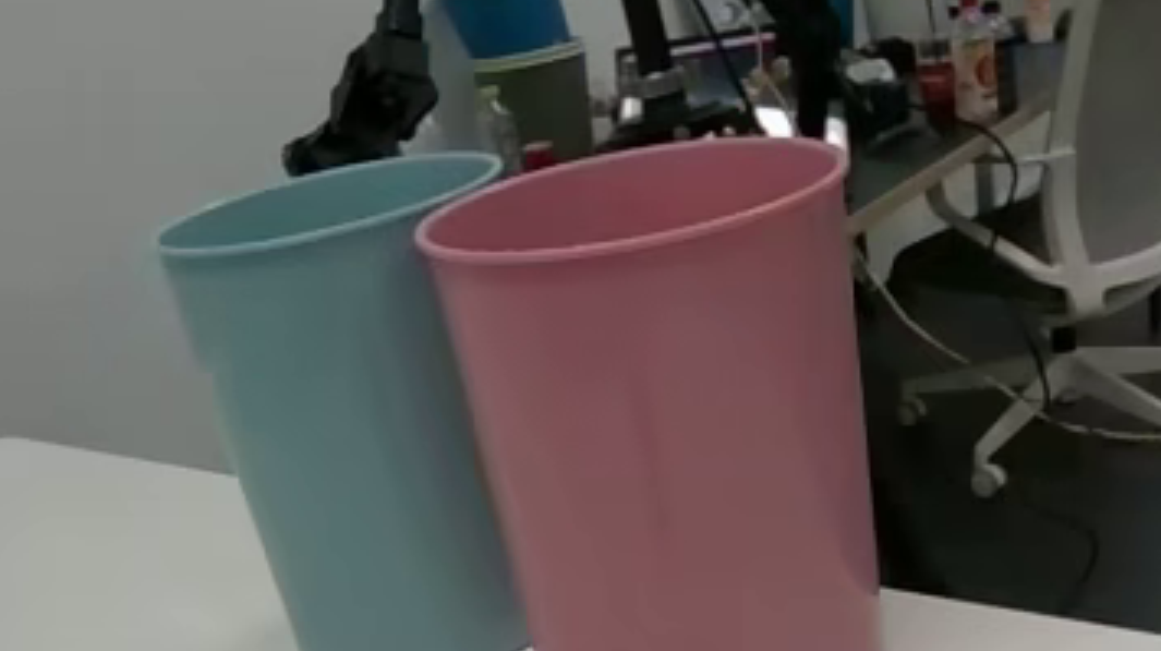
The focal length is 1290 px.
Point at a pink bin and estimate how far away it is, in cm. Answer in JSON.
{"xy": [672, 430], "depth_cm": 44.2}
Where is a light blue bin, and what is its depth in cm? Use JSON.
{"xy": [338, 400], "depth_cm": 55.4}
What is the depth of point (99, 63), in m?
1.718
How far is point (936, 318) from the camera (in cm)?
320.3
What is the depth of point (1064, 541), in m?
2.278
